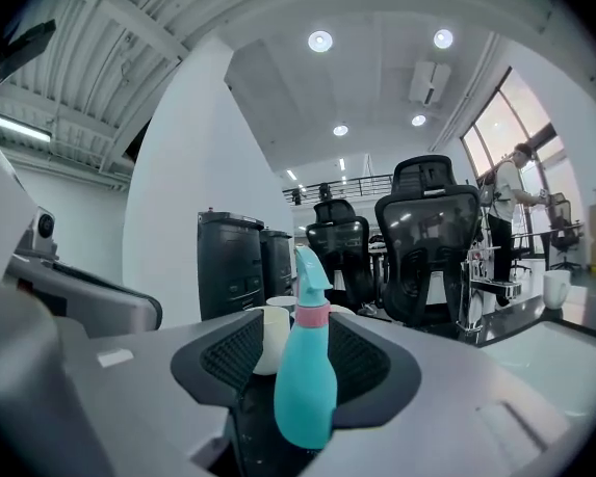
Need depth of the surface at (359, 272) from the camera.
Answer: approx. 1.085 meters
Distance of the white mug @ (268, 342) from the lens?
Answer: approx. 0.209 meters
